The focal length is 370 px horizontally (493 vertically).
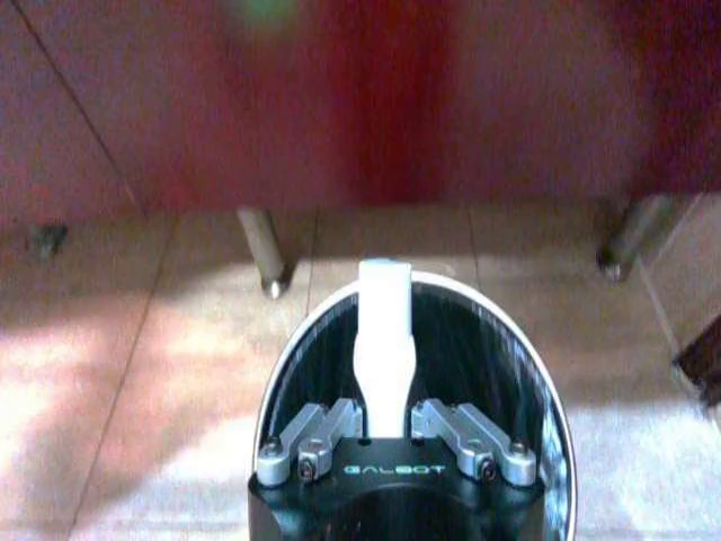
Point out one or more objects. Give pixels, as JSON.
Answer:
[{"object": "thin white sachet", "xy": [383, 339]}, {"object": "trash bin", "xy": [530, 361]}]

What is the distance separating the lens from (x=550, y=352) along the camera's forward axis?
23.60 inches

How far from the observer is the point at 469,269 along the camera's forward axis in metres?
0.678
